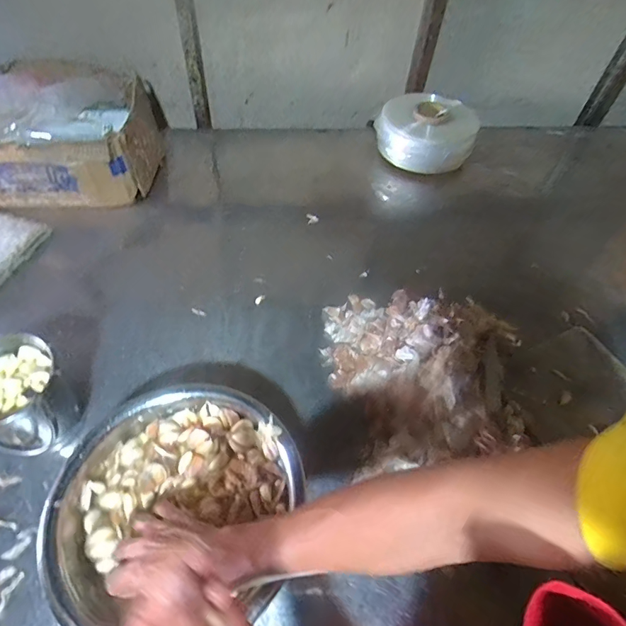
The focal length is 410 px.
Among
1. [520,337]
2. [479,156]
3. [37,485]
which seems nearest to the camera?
[37,485]

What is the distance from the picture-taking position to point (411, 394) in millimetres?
630

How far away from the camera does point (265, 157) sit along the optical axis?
4.115 feet

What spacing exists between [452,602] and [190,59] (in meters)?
1.205

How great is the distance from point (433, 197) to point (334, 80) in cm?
49.8

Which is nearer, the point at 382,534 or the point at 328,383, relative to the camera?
the point at 382,534

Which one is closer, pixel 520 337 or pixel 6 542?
pixel 6 542

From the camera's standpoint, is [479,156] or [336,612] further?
[479,156]

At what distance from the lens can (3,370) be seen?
0.562m

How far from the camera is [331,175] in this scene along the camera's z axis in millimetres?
1220

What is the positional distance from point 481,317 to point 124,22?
104.3 cm

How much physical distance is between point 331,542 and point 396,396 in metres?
0.299

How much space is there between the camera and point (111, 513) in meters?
0.500

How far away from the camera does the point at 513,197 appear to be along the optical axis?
1.235 m

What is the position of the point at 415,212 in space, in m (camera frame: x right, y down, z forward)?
(0.272, -0.269, 1.086)

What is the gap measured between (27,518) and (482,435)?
0.640 meters

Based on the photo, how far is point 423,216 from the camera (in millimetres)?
1089

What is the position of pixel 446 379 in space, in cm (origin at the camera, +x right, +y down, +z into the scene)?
(20.5, 10.3, 62.7)

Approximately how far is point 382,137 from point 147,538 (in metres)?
0.993

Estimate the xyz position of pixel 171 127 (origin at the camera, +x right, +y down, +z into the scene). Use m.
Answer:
(-0.407, -0.531, 1.170)

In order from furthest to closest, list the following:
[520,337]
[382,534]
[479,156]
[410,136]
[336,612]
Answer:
[479,156] → [410,136] → [520,337] → [336,612] → [382,534]

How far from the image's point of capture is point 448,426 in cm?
59.8

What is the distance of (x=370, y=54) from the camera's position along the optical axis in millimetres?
1100
